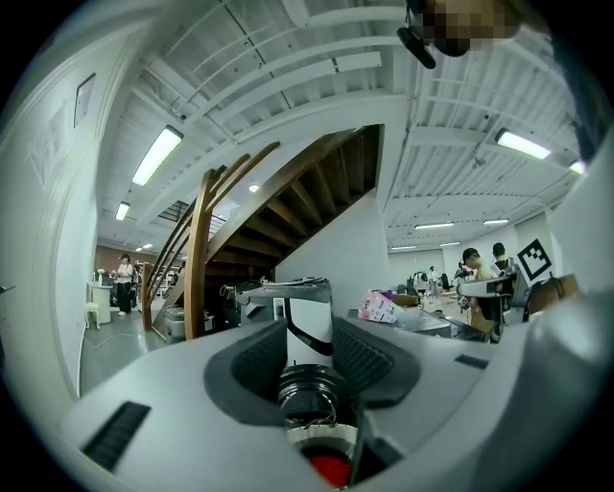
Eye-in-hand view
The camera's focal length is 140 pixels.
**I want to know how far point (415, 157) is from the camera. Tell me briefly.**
I'd say 1.47 m.

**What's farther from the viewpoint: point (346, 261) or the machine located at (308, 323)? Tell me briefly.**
Point (346, 261).

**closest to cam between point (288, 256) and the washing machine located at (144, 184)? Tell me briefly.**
I can't see the washing machine here.

